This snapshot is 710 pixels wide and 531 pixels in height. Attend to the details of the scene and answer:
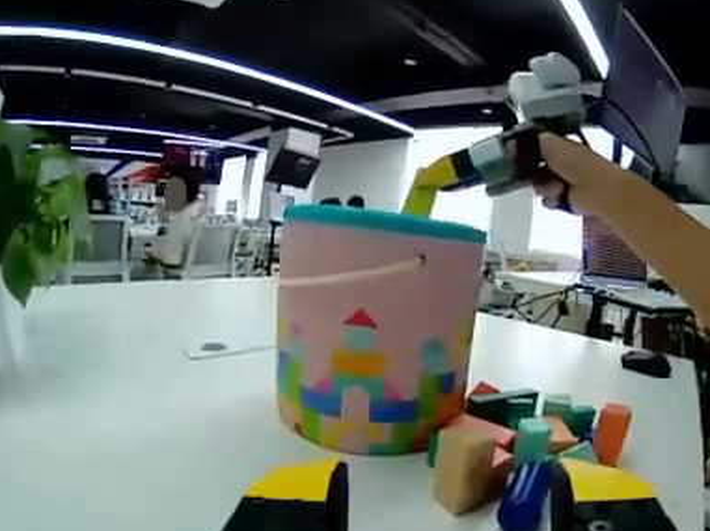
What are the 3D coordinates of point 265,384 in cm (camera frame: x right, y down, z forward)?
(-10.9, 13.6, 44.0)

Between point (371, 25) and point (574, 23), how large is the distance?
6.281 ft

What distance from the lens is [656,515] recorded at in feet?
0.17

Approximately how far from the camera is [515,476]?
9.38 inches

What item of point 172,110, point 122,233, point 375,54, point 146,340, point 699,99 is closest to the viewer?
point 146,340

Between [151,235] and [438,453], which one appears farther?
[151,235]

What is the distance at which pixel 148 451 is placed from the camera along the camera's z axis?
0.27 m

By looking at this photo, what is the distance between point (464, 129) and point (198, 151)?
3809mm

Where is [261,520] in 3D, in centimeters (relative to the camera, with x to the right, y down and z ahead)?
(-2.5, 5.8, 7.6)

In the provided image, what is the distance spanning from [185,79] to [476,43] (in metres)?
3.77

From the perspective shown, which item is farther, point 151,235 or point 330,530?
point 151,235

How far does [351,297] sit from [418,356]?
2.82 inches

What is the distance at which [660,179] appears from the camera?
1344 millimetres

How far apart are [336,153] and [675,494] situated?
6.91m

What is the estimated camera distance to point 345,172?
21.672 feet

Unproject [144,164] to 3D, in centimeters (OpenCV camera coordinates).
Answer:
(-388.6, -182.7, 621.6)

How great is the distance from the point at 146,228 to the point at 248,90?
314.3cm

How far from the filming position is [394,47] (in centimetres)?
368.6

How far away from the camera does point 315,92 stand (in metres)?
4.46

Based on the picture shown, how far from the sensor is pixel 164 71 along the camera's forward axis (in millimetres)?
4301

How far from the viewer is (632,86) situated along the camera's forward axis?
0.76 m

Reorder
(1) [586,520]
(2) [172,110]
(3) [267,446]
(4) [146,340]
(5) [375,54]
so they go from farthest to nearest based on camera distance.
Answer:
(2) [172,110] > (5) [375,54] > (4) [146,340] > (3) [267,446] > (1) [586,520]

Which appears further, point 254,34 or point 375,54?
point 375,54
